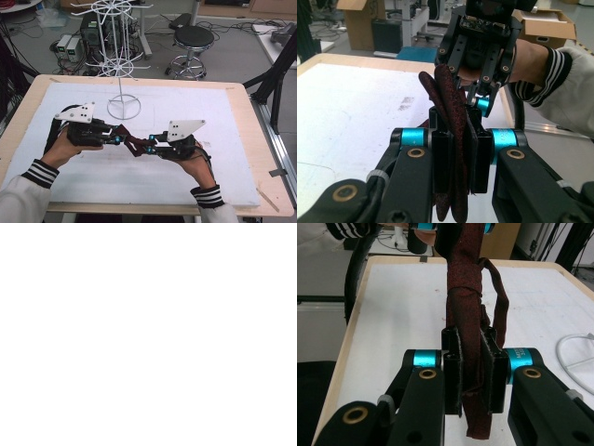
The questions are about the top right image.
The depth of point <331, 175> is 0.28 m.
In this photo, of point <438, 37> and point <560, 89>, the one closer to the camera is point <560, 89>.
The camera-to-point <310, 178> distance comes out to 0.27 m.
